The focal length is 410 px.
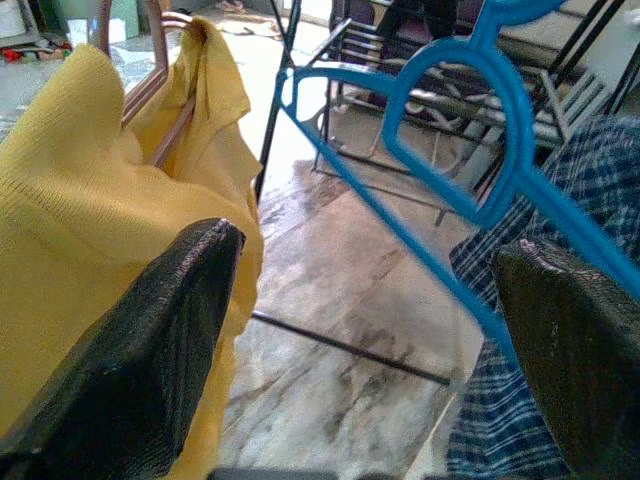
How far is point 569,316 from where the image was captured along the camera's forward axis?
0.234 feet

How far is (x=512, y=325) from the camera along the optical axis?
9.3cm

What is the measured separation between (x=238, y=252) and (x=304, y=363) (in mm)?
842

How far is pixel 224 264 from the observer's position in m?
0.09

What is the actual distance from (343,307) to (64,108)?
91.7cm

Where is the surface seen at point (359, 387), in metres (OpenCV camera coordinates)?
(0.088, 0.327, 0.877)

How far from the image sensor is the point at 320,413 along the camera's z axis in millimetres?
827

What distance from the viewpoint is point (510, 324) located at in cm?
9.4

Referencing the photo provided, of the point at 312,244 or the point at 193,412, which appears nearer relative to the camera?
the point at 193,412

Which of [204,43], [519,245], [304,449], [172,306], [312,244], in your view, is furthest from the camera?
[312,244]

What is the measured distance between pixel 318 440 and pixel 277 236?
547mm

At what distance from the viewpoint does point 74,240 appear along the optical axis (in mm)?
134

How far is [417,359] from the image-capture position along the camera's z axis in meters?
0.94

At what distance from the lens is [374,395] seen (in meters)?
0.87

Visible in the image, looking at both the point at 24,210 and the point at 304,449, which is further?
the point at 304,449

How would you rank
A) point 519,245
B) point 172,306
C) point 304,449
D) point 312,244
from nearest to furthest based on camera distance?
point 172,306, point 519,245, point 304,449, point 312,244

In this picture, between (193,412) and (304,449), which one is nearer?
(193,412)

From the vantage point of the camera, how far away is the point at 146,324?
0.202 ft

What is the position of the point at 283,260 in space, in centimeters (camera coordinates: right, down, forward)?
(-9.3, 6.7, 108.9)

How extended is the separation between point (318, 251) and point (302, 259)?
0.188 feet

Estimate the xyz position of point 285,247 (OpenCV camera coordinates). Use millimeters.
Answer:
(-91, 33, 1124)

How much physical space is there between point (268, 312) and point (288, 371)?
151 mm

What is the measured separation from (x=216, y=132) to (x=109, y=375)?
0.25 meters
